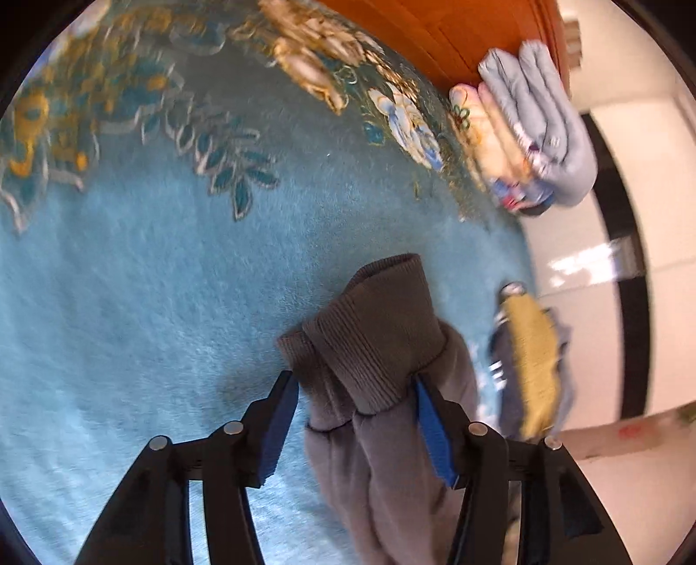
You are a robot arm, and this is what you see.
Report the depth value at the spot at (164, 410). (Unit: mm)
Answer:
It's roughly 83 millimeters from the lens.
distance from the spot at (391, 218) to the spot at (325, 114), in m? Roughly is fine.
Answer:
~0.12 meters
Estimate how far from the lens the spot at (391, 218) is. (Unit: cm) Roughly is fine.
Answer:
24 centimeters.
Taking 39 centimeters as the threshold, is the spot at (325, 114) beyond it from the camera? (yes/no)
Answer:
no
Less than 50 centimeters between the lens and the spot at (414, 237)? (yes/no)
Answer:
yes
